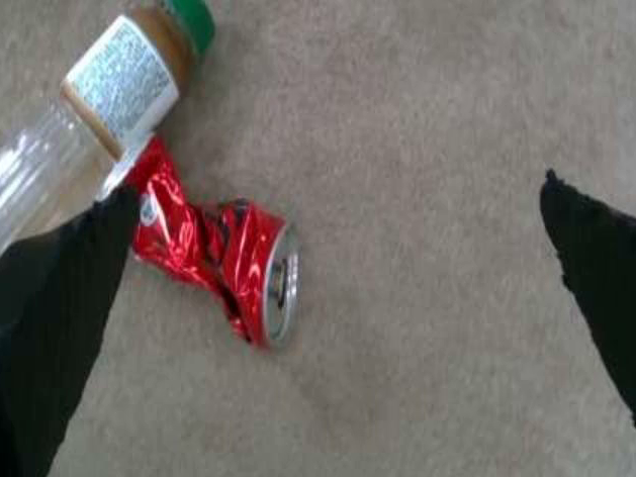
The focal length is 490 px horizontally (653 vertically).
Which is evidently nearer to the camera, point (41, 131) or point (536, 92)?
point (41, 131)

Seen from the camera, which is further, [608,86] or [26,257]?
[608,86]

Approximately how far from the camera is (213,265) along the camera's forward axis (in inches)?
10.55

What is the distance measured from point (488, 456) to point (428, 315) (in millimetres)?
68

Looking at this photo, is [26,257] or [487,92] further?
[487,92]

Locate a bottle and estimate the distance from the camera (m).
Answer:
(85,114), 0.276 m

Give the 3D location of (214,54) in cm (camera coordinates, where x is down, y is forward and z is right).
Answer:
(-9.8, 34.0, -7.3)

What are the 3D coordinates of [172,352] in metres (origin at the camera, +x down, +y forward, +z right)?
(0.051, 0.300, -0.089)

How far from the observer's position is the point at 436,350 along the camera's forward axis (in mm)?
302

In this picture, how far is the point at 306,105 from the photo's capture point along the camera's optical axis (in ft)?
1.09

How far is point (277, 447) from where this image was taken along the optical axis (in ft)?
0.95

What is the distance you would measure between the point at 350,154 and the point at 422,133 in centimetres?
4.9

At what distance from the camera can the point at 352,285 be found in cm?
30.9

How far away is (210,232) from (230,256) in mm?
17

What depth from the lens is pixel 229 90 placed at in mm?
334

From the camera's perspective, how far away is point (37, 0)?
0.35 m

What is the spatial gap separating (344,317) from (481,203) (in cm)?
10.5

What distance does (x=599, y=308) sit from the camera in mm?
105
